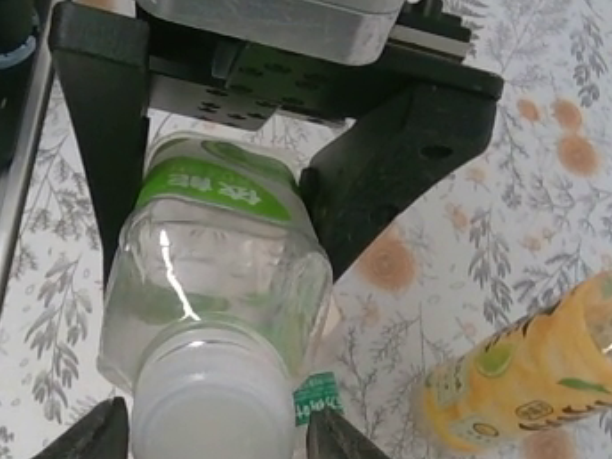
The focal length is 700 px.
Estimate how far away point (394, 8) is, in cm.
11.1
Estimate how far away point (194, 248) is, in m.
0.164
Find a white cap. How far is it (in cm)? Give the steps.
Pixel: (214, 410)
Edges: (132, 417), (294, 417)
Size in pixels = 294 - 132 = 162 px
True size ≈ 3.3 cm
Depth = focal length * true size / size in pixels = 700 * 3.3 / 162 = 14.3 cm
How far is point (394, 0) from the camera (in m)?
0.109
